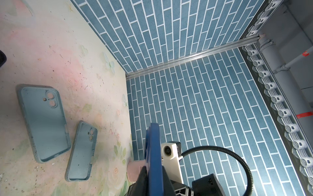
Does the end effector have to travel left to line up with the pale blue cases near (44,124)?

yes

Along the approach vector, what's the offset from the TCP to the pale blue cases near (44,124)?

14.6 cm

